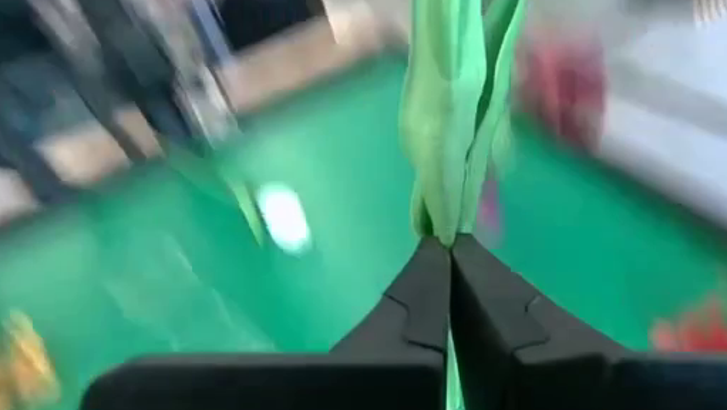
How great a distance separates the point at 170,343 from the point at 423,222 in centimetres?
42.5

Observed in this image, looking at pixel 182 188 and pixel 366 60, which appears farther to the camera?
pixel 366 60

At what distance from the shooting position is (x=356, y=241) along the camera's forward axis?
0.496 meters

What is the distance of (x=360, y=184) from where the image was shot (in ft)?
1.872

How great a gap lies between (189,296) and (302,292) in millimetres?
132

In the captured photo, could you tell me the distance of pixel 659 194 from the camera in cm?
41.1

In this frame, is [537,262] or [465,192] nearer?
[465,192]

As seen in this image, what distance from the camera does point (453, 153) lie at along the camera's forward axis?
102mm

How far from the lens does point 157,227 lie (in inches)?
24.50

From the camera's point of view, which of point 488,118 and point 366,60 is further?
point 366,60

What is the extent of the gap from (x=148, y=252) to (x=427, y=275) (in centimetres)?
57.6

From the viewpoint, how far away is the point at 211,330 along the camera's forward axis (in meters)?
0.461

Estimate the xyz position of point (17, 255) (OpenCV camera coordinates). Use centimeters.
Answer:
(-47.3, 6.8, 66.6)

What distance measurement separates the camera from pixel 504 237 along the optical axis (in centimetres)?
44.0

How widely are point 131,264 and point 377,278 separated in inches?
12.66

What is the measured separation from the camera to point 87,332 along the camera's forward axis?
0.508 metres

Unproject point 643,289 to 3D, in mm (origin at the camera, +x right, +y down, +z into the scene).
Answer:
(226, 68, 356)

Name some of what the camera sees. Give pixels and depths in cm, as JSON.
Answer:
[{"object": "tulip stem", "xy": [443, 116], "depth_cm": 10.1}]
